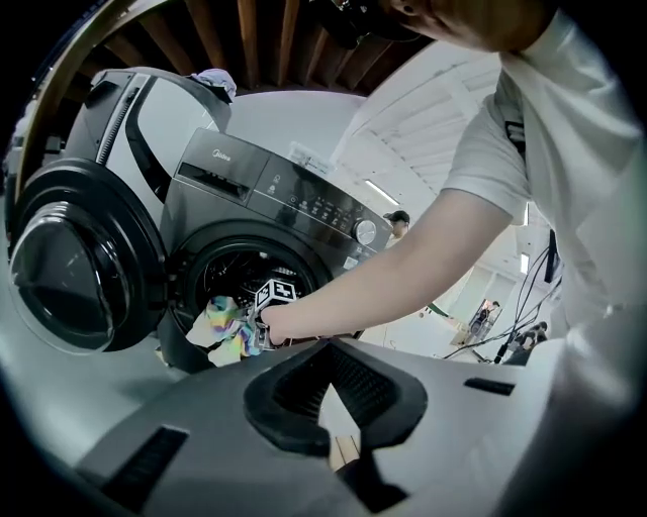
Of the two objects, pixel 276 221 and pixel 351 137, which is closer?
pixel 276 221

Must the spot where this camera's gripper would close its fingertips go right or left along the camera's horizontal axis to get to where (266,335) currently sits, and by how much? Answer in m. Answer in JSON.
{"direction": "left", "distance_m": 0.131}

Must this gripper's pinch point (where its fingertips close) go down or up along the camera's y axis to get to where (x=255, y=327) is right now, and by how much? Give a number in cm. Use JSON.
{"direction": "down", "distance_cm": 10.4}

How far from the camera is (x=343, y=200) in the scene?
35.7 centimetres

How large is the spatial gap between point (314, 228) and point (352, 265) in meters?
0.150

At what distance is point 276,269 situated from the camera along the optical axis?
2.689 feet

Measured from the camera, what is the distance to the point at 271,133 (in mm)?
1246

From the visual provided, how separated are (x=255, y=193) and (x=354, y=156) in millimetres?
3205

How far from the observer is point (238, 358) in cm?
39.5

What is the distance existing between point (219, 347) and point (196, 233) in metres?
0.346

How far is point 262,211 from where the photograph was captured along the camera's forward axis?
12.37 inches

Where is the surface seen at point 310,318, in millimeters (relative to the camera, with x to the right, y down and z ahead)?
(-21, 94, 232)

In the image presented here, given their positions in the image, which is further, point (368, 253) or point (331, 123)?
point (331, 123)

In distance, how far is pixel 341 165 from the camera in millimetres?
3375

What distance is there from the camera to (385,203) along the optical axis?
414.8cm

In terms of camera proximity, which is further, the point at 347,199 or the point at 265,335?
the point at 347,199

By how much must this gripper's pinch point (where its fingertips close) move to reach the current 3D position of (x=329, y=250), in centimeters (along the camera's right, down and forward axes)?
(0.5, -7.5, 27.8)

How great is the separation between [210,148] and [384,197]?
4.091 metres

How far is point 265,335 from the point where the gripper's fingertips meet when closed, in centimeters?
25.6

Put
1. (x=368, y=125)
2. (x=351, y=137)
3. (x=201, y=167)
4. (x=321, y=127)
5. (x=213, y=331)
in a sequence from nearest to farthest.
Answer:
(x=201, y=167) < (x=213, y=331) < (x=321, y=127) < (x=368, y=125) < (x=351, y=137)

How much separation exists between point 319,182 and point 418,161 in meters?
2.708

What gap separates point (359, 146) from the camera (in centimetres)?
234.6

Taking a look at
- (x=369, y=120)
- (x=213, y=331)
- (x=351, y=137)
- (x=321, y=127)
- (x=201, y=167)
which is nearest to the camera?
(x=201, y=167)

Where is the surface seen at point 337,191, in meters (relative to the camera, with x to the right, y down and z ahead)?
(0.032, -0.163, 0.347)

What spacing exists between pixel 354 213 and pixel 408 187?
3.257 metres

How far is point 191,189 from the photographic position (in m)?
0.258

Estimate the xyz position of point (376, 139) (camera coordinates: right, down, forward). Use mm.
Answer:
(849, -1936, 2026)
